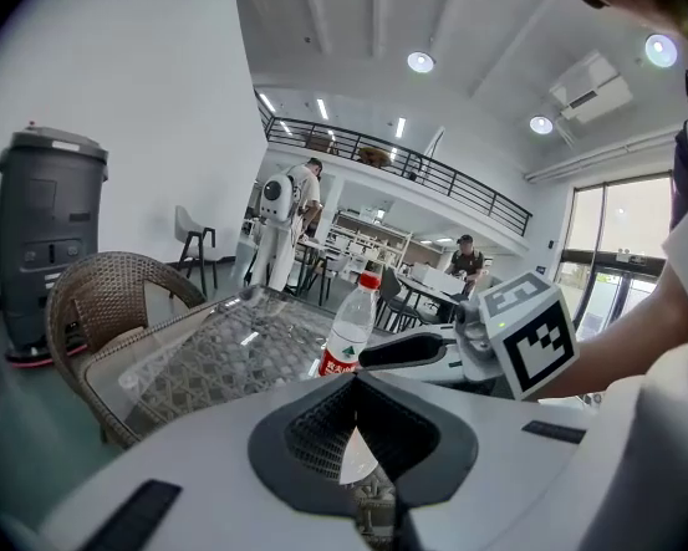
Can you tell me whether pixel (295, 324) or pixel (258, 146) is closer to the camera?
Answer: pixel (295, 324)
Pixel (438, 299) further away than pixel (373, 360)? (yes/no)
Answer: Yes.
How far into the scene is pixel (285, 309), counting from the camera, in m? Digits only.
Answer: 0.59
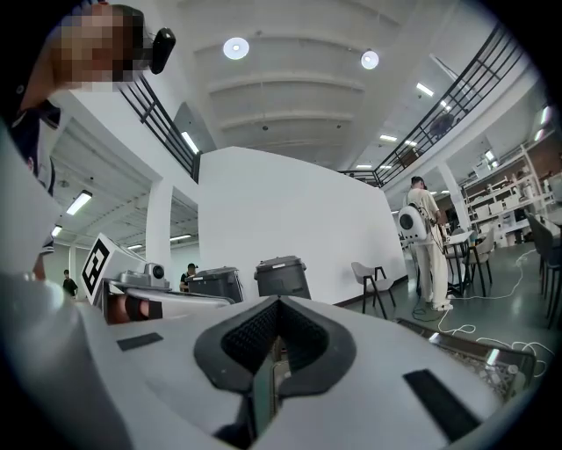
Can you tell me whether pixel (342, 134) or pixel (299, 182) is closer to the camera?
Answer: pixel (299, 182)
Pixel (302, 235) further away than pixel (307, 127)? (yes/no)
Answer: No.
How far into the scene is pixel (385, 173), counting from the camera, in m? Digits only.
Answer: 4.46
